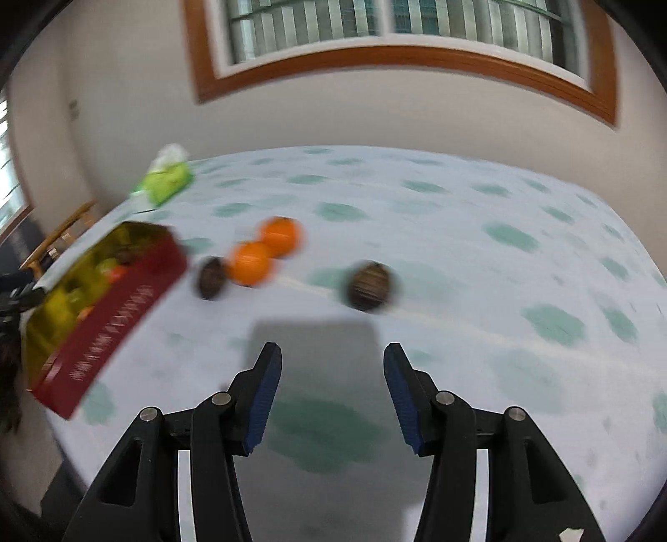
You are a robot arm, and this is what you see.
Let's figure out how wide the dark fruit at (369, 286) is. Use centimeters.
around 3.0 centimeters
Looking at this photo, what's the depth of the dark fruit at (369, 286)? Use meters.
around 0.174 meters
